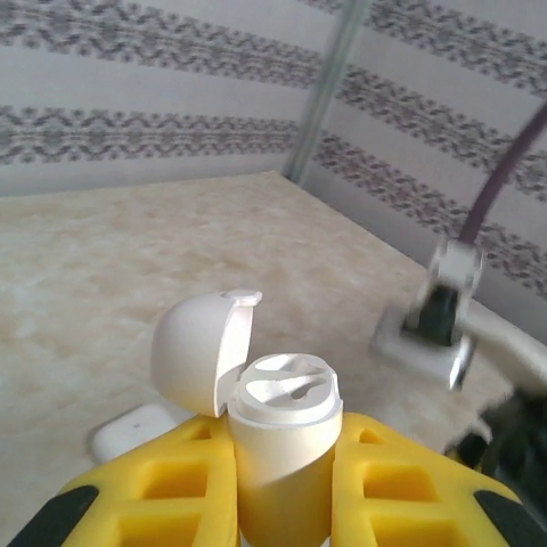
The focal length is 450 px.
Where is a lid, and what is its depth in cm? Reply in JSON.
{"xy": [202, 335], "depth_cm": 7.8}
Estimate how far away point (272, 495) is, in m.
0.08
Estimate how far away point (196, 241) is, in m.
0.60
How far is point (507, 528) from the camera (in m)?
0.06
